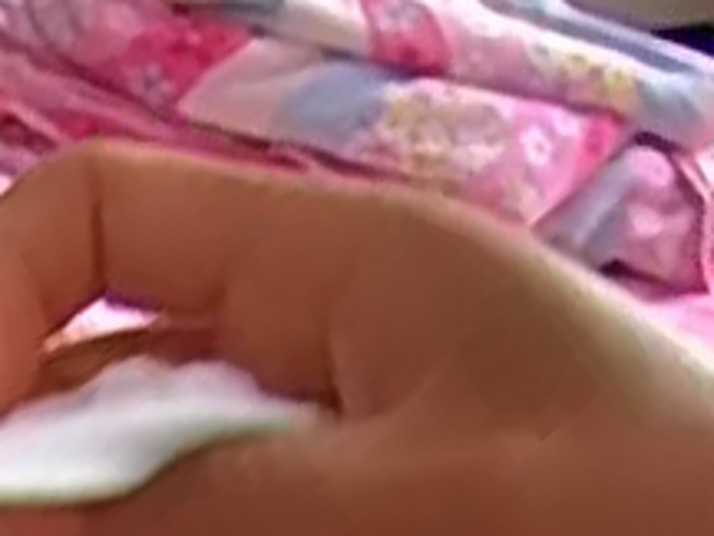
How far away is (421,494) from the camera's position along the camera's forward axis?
0.764 ft

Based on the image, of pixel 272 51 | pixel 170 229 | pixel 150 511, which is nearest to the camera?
pixel 150 511

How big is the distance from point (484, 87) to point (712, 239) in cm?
21.9

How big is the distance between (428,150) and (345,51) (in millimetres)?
97

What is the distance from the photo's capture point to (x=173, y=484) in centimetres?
23.0

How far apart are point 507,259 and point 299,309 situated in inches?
0.98

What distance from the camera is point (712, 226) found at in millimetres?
1726

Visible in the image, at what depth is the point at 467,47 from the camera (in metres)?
1.69

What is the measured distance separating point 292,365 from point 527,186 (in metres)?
1.42

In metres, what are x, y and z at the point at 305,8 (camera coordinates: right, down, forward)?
(-0.038, -0.192, 1.653)

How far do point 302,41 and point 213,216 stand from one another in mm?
1401

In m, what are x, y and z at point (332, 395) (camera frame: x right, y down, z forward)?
(-0.003, 0.015, 0.257)

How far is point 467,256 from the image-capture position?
0.25m

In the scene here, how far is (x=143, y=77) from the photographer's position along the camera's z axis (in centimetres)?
162.4

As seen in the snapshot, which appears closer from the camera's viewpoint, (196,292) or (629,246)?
(196,292)

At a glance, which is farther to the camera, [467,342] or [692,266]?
[692,266]

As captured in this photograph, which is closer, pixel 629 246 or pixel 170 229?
pixel 170 229

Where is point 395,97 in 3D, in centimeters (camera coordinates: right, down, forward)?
(2.7, -12.4, 163.3)

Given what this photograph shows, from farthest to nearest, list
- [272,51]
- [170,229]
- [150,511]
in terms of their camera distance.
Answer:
[272,51] > [170,229] > [150,511]

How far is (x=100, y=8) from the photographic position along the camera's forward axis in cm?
163.7

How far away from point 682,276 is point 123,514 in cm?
151.3

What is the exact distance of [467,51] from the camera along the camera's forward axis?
5.536 ft

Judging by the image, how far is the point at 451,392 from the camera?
0.815 feet
